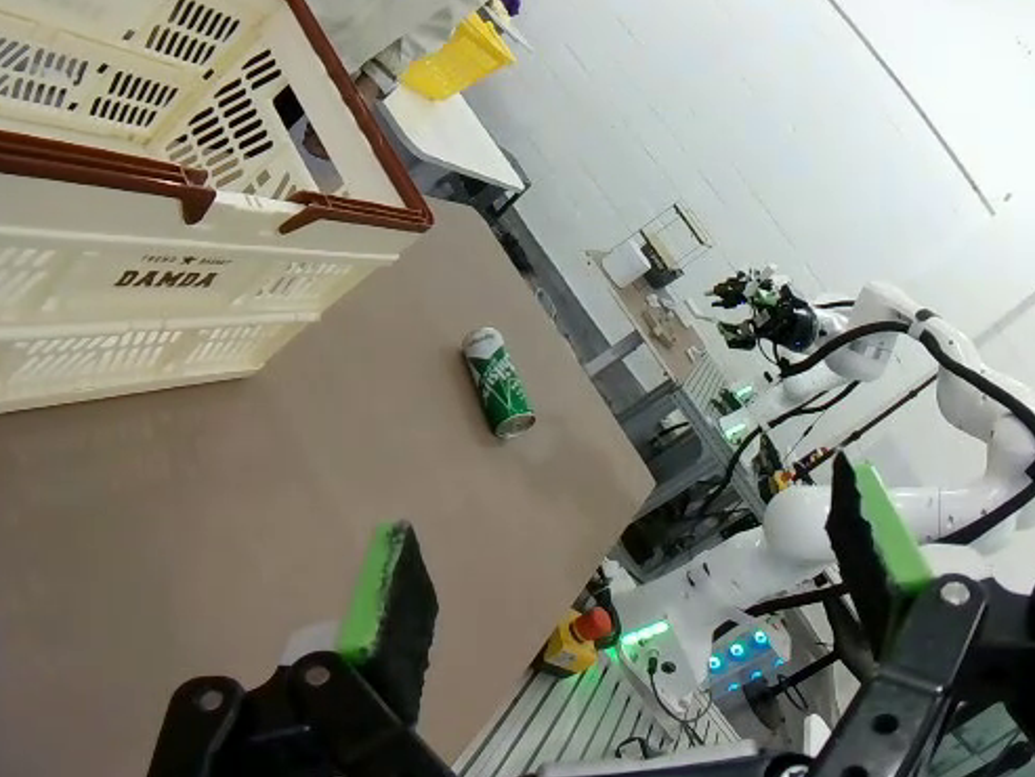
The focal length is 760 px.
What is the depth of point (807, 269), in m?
4.641
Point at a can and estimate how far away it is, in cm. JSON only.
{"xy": [500, 389], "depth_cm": 90.4}
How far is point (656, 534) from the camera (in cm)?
325.0
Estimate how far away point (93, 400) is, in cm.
41.0
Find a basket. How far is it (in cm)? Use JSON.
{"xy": [122, 225], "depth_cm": 29.0}
